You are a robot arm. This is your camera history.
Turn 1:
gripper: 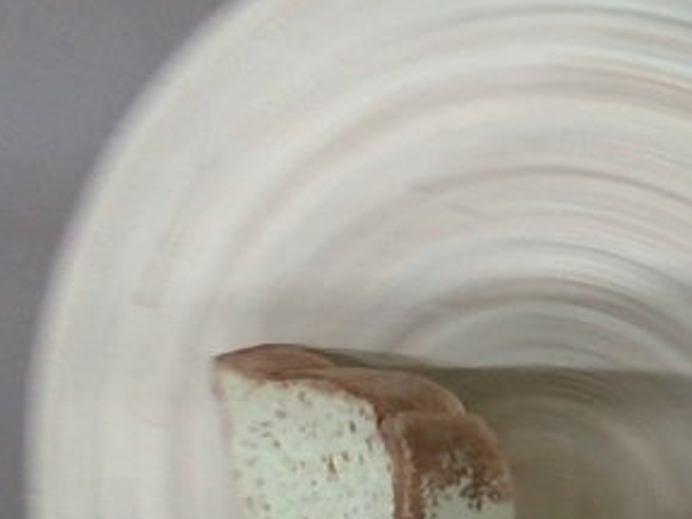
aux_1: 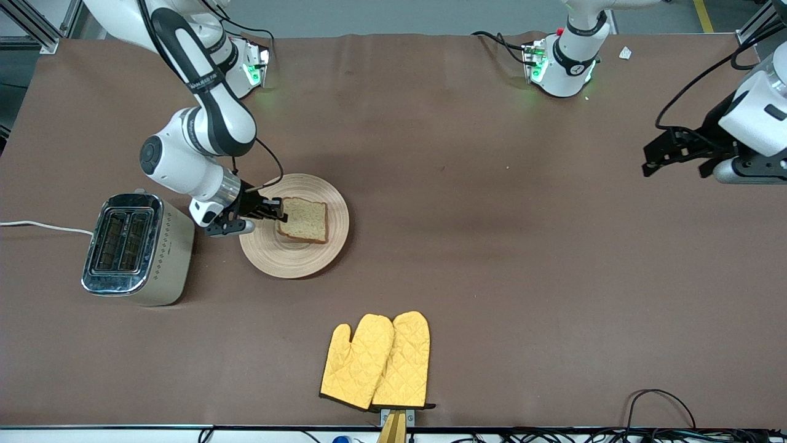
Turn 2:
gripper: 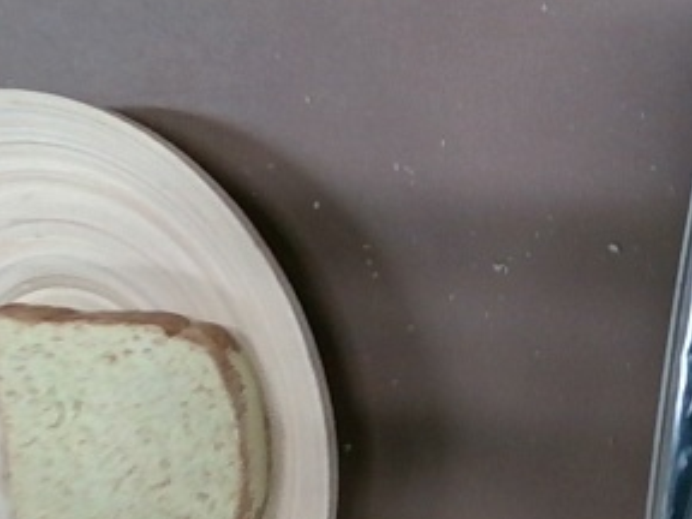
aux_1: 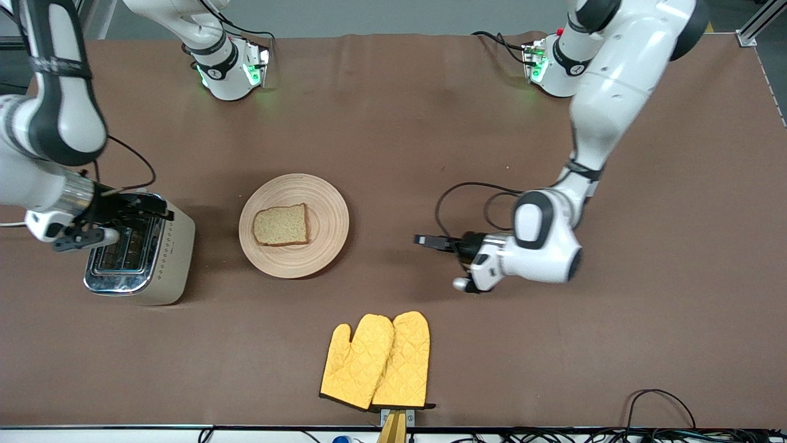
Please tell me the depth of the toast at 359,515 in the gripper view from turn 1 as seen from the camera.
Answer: 17.8 cm from the camera.
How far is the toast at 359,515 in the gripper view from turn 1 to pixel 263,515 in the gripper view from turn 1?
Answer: Just about 4.7 cm.
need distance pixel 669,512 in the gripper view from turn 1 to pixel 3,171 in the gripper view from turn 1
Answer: The distance is about 25.7 cm.
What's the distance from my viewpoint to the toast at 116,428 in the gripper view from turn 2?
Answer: I'd say 43.2 cm.
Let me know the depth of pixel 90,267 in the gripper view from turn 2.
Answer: Looks like 44.7 cm.
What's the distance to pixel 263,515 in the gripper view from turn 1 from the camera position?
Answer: Roughly 21.8 cm from the viewpoint.
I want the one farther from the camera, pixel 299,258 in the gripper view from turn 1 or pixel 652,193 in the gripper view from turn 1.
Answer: Probably pixel 299,258 in the gripper view from turn 1.
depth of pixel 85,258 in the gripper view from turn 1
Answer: Its depth is about 27.7 cm.
